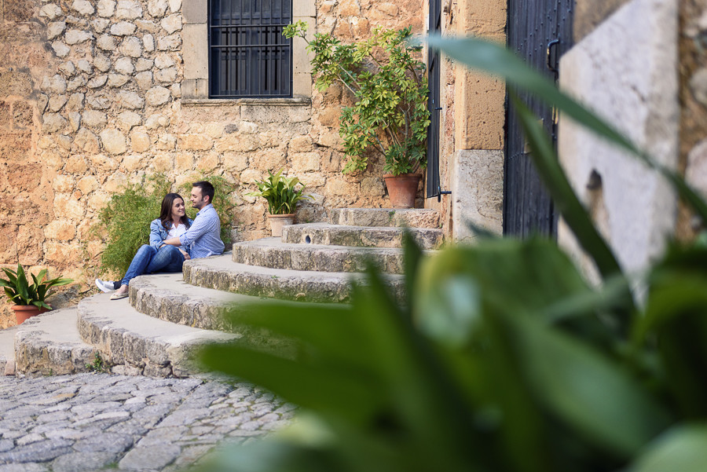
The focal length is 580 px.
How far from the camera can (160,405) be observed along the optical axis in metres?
2.74

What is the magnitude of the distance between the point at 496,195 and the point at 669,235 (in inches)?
133

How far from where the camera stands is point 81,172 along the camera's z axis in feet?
23.0

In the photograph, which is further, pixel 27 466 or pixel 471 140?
pixel 471 140

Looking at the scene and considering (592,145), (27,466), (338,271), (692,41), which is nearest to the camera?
(692,41)

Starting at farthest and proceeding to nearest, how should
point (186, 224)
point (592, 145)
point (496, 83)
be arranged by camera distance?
point (186, 224)
point (496, 83)
point (592, 145)

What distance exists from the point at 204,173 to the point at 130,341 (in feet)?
12.4

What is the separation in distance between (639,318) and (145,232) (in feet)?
21.9

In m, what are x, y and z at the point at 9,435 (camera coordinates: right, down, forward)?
(-1.43, 0.83, 2.40)

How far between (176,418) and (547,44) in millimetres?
2162

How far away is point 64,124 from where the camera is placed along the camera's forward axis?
6.96 meters

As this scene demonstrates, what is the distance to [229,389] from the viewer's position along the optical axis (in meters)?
2.94

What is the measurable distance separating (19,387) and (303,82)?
178 inches

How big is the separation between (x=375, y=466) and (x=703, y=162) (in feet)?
2.35

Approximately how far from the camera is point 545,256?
38 cm

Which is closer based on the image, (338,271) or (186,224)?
(338,271)

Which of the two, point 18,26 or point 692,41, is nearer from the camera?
point 692,41

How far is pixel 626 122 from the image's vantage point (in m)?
0.87

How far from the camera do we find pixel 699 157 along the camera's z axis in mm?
776

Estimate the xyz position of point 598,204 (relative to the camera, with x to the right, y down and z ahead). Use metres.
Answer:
(0.42, -0.05, 0.98)

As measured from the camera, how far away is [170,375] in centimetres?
329

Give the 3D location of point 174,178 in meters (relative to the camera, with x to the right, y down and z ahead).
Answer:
(-2.16, -0.69, 7.00)

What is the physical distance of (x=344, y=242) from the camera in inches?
190
